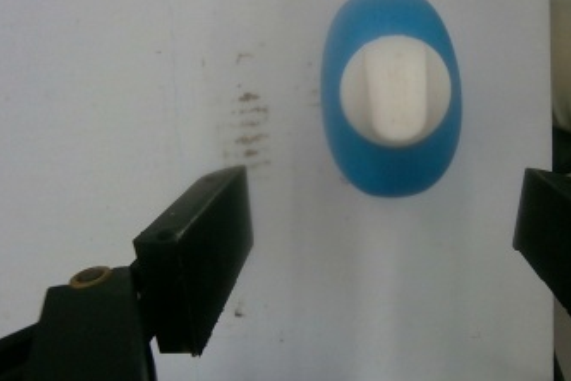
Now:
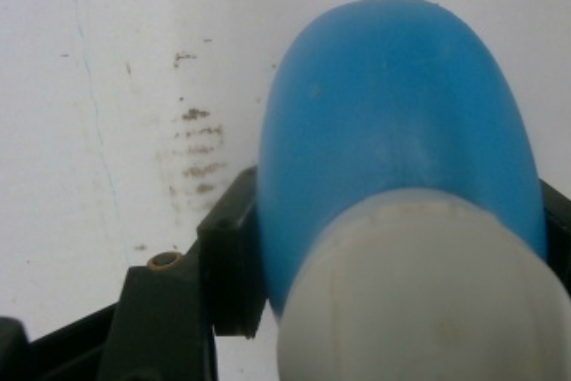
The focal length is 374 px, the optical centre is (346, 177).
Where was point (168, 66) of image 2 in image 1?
[232, 61]
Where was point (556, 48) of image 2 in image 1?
[515, 58]
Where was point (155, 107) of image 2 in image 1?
[219, 91]
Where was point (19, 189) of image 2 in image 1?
[110, 149]
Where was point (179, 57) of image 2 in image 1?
[240, 55]
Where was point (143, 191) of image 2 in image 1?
[203, 154]
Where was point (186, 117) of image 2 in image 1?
[241, 99]
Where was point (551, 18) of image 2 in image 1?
[511, 36]
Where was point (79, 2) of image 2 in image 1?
[174, 16]
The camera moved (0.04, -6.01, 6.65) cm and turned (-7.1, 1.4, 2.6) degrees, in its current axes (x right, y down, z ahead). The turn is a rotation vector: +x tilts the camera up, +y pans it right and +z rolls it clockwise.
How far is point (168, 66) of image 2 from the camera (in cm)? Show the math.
Match in image 1: (232, 61)
Lens distortion: small
Without the rotation = (232, 61) rotated by (7.1, -1.4, -2.6) degrees = (210, 13)
Shift in y = 13 - 66 = -53 px
Pixels from centre = 13 - 177 = -164 px
Depth = (focal length * move down - pixels from centre * move ahead) / shift = (374 * (-6.01) - (-164) * 6.65) / (-53) = (-2247.74 - (-1090.6)) / (-53) = -1157.14 / (-53) = 21.8 cm
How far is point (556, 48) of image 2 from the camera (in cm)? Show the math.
Match in image 1: (515, 58)
Lens distortion: small
Without the rotation = (515, 58) rotated by (7.1, -1.4, -2.6) degrees = (505, -2)
Shift in x = 505 - 556 = -51 px
Pixels from centre = 505 - 346 = 159 px
Depth = (focal length * move right - pixels from centre * move ahead) / shift = (374 * 0.04 - 159 * 6.65) / (-51) = (14.96 - 1057.35) / (-51) = -1042.39 / (-51) = 20.4 cm
